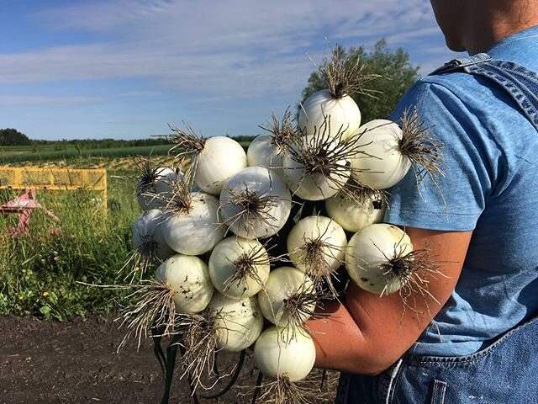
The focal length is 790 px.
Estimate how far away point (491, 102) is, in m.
1.014
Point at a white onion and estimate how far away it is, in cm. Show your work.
Pixel: (264, 194)
Opposite edges: (238, 235), (273, 172)
Span in pixels = sqrt((273 - 238)^2 + (235 - 172)^2) = 72 px
True span: about 9.3 cm
Depth = focal length * true span / span in pixels = 790 * 9.3 / 72 = 102.0 cm
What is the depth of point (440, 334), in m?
1.116
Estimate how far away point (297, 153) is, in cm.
100.1
